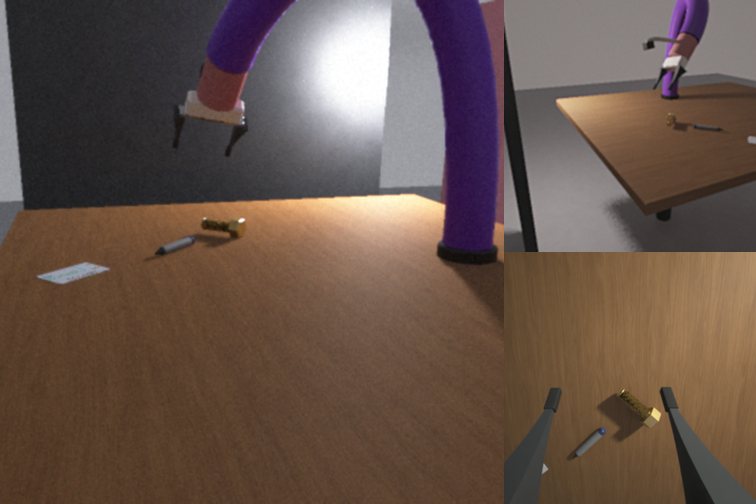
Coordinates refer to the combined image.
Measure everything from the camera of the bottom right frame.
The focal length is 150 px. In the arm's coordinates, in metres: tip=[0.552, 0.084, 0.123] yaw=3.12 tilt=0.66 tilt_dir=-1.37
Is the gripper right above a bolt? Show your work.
Bolt: pixel (645, 413)
Spot straight below the gripper: (623, 369)
Gap right in the image ~ 0.040 m
Gap up in the image ~ -0.073 m
Image right, in the arm's axes = (cos(yaw), sin(yaw)) = (cos(3.12), sin(3.12)) = (-1.000, 0.022)
Image up, in the arm's axes = (-sin(yaw), cos(yaw)) = (-0.022, -1.000)
Move = gap right * image right + gap up * image up = 0.040 * (-1.000, 0.022) + (-0.073) * (-0.022, -1.000) = (-0.038, 0.074) m
New position = tip + move = (0.552, 0.084) + (-0.038, 0.074) = (0.514, 0.158) m
Distance to move = sqrt((-0.038)**2 + 0.074**2) = 0.083 m
Lined up (within 0.02 m)? 0.083 >= 0.02, so no
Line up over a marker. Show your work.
Marker: pixel (590, 442)
Spot straight below the gripper: (623, 369)
Gap right in the image ~ -0.063 m
Gap up in the image ~ -0.143 m
Image right, in the arm's axes = (cos(yaw), sin(yaw)) = (cos(3.12), sin(3.12)) = (-1.000, 0.022)
Image up, in the arm's axes = (-sin(yaw), cos(yaw)) = (-0.022, -1.000)
Move = gap right * image right + gap up * image up = -0.063 * (-1.000, 0.022) + (-0.143) * (-0.022, -1.000) = (0.066, 0.142) m
New position = tip + move = (0.552, 0.084) + (0.066, 0.142) = (0.618, 0.226) m
Distance to move = sqrt(0.066**2 + 0.142**2) = 0.157 m
Lined up to begin with (within 0.02 m)? 0.157 >= 0.02, so no
